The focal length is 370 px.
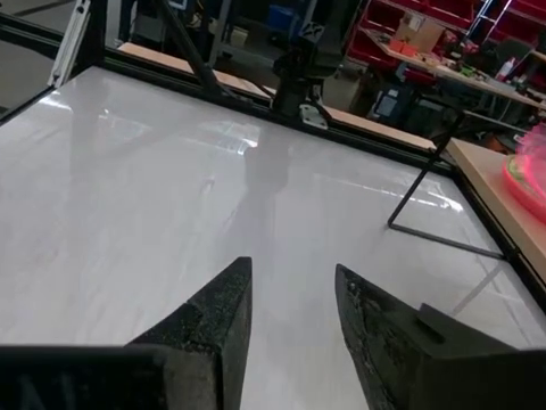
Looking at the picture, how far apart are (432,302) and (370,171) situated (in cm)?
27.6

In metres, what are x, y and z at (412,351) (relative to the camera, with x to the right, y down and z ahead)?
(0.023, 0.024, 0.063)

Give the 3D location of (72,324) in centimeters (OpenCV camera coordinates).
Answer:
(-14.7, 8.7, 26.1)

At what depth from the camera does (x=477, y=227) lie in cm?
60.5

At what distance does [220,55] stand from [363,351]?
9.217 ft

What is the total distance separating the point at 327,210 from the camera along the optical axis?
50.3 cm

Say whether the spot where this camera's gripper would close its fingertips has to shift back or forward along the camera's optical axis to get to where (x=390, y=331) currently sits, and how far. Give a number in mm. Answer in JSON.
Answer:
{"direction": "back", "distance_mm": 39}

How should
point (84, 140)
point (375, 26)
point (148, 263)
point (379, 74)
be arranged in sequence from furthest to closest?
point (375, 26), point (379, 74), point (84, 140), point (148, 263)

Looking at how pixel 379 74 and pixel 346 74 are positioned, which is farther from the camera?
pixel 346 74

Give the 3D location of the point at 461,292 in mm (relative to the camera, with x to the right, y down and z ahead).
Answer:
(228, 106, 459)

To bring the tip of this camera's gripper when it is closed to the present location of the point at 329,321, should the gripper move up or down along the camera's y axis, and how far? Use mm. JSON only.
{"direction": "down", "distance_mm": 91}

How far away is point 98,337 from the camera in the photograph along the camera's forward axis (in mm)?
260

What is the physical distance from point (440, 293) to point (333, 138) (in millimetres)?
345

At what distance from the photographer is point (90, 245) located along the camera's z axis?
12.67 inches

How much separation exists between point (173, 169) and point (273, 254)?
170 mm

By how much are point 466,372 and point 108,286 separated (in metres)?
0.299

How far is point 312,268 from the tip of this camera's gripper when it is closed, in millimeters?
300

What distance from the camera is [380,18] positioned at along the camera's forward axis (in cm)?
351.8

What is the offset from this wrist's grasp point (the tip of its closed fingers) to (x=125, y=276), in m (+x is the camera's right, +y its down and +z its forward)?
(-0.132, 0.042, 0.201)

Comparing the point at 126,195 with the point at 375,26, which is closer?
the point at 126,195

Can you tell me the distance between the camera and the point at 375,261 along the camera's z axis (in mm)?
450

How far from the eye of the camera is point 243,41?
283.3cm

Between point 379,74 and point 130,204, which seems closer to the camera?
point 130,204

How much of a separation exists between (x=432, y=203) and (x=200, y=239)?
417 mm

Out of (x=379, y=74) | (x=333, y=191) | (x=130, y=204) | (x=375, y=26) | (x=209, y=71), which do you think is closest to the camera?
(x=130, y=204)

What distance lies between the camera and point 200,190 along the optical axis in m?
0.444

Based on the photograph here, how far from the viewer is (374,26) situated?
3432 millimetres
